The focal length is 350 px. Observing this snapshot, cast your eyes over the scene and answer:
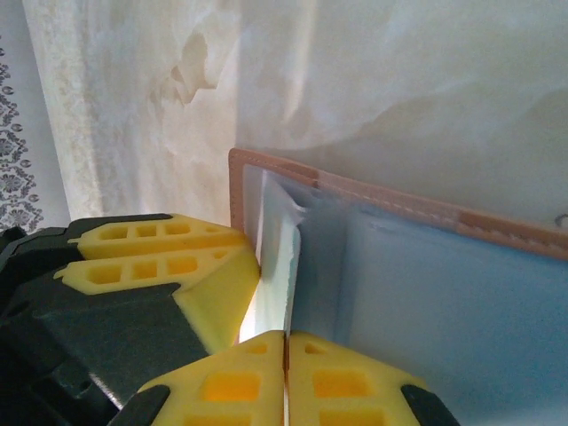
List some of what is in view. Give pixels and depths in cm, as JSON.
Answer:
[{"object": "teal credit card", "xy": [277, 267], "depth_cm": 12.7}]

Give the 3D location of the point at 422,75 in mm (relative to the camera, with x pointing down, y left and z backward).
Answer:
(-33, -32, -80)

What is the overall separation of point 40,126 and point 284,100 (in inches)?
25.23

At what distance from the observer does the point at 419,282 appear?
88 mm

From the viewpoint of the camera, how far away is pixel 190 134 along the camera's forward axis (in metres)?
0.178

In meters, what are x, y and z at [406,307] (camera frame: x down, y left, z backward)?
(0.024, -0.032, -0.092)

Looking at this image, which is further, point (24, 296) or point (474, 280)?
point (24, 296)

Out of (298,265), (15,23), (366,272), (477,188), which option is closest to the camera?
(477,188)

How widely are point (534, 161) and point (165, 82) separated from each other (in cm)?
17.7

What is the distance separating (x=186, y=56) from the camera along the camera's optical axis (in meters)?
0.164

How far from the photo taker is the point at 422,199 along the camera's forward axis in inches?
3.37

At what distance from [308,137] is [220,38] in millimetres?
63

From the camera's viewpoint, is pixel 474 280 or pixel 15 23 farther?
pixel 15 23

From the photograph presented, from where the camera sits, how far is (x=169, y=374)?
0.068 m

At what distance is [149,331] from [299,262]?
0.172ft

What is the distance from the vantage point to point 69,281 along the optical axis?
105 mm

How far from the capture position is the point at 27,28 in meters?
0.572

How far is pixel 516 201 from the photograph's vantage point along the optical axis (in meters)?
0.071
